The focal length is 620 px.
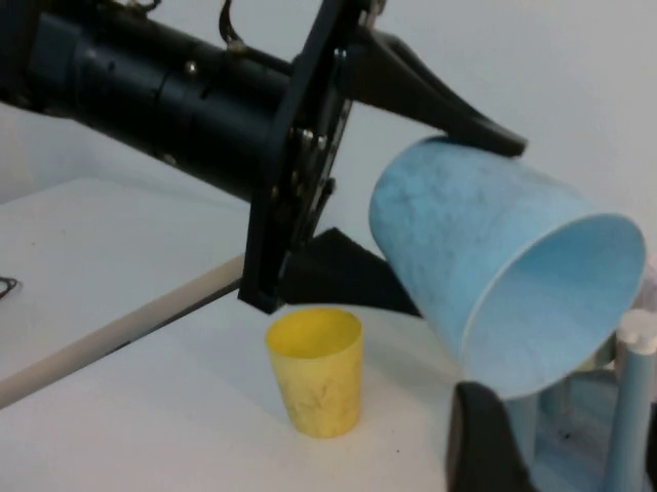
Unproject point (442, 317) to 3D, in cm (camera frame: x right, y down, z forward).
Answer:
(3.9, 1.9, 20.7)

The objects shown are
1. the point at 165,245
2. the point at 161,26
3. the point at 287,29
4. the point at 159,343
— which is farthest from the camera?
the point at 165,245

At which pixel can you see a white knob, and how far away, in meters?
(638, 329), 0.352 meters

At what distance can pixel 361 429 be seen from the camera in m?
0.505

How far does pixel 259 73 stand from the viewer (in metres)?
0.256

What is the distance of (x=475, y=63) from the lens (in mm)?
623

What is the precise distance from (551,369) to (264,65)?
16.4 centimetres

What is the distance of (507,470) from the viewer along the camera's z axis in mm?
87

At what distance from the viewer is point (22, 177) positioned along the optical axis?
1.350 metres

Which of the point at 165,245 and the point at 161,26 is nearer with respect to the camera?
the point at 161,26

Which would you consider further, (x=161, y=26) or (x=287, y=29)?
(x=287, y=29)

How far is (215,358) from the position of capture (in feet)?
2.032

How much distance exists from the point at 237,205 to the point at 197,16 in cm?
31.0

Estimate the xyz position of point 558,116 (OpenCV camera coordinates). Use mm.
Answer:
(220, -136, 593)

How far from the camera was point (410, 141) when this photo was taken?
716 mm

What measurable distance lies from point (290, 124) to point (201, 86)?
0.137 feet

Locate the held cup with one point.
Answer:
(492,271)

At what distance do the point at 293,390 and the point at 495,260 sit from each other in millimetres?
324

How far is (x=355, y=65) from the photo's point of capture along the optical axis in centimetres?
23.5

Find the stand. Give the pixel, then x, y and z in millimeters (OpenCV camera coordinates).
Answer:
[629, 421], at (187, 100, 387)
